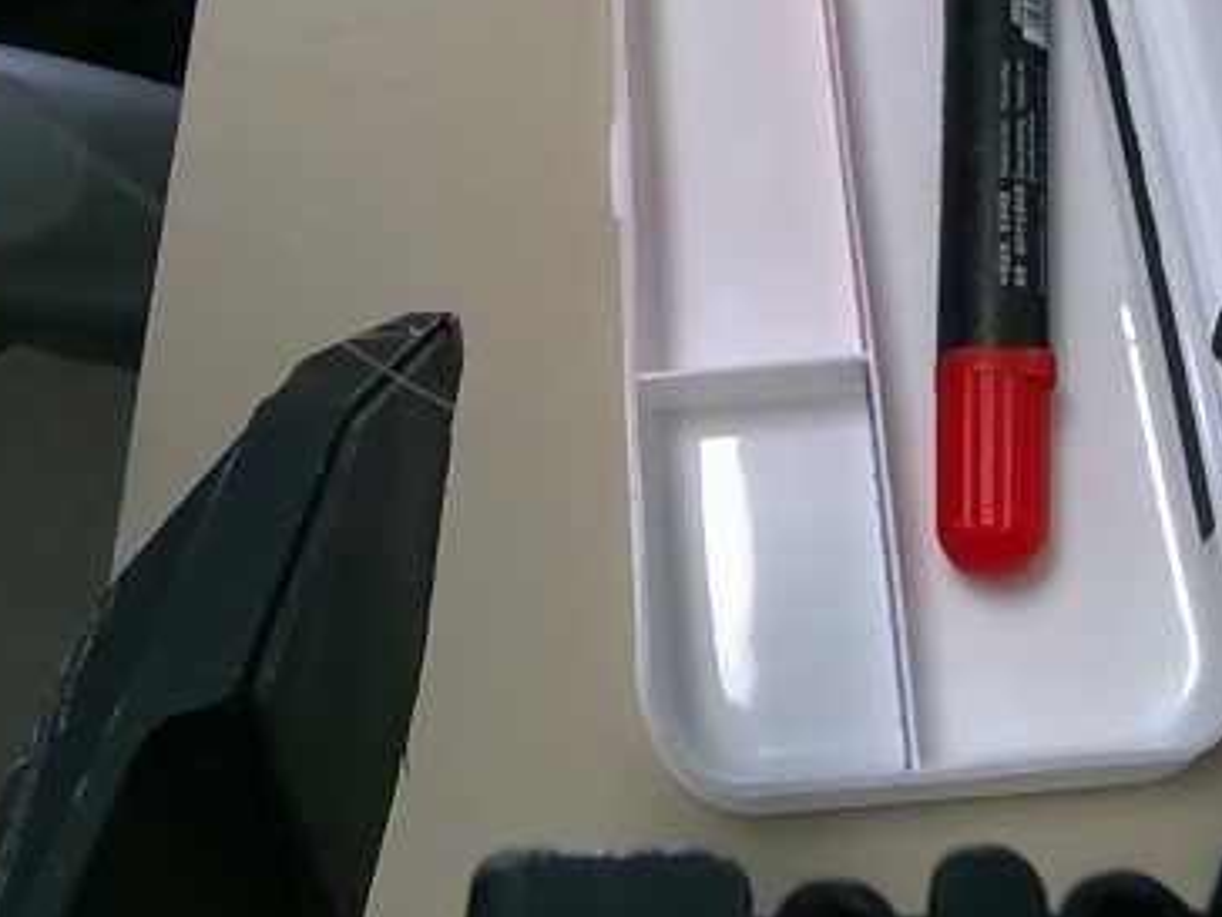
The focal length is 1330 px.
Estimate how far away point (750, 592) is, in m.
0.20
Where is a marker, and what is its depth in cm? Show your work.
Location: (995, 209)
Edges: (941, 220), (1045, 220)
Span in pixels = 1045 - 941 = 104 px
Real span ≈ 1.6 cm
Depth = focal length · real span / span in pixels = 1330 · 1.6 / 104 = 20.5 cm
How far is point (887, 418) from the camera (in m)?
0.20
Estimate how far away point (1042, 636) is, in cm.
18.8
